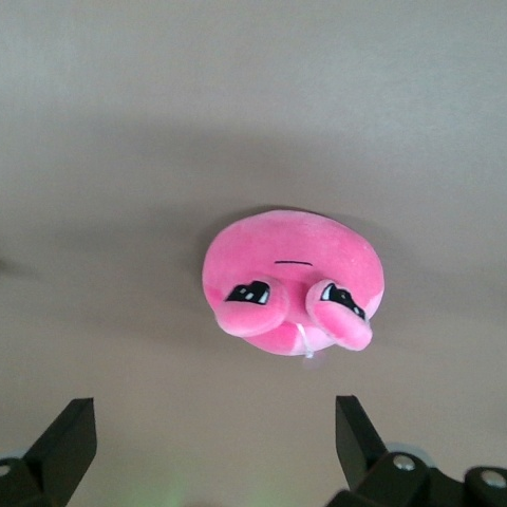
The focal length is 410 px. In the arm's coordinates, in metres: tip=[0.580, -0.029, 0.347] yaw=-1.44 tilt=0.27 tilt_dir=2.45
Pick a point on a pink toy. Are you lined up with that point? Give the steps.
Pink toy: pixel (293, 280)
Where the gripper would land: (277, 245)
Gap right in the image ≈ 0.017 m
Gap up in the image ≈ -0.023 m
Image right, in the arm's axes = (cos(yaw), sin(yaw)) = (cos(-1.44), sin(-1.44)) = (0.130, -0.991)
Image up, in the arm's axes = (-sin(yaw), cos(yaw)) = (0.991, 0.130)
Move = gap right × image right + gap up × image up = 0.017 × (0.130, -0.991) + (-0.023) × (0.991, 0.130) = (-0.021, -0.020) m
Goal = tip + move = (0.580, -0.029) + (-0.021, -0.020) = (0.559, -0.049) m
Distance to move = √((-0.021)² + (-0.020)²) = 0.029 m
Lined up (within 0.02 m)? 0.029 ≥ 0.02, so no
